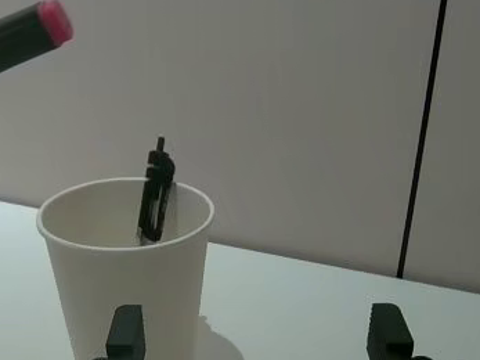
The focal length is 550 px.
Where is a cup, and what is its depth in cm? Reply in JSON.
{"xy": [123, 274], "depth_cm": 24.1}
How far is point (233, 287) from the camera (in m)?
0.42
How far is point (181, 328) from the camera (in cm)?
27.7
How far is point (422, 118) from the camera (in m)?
0.39
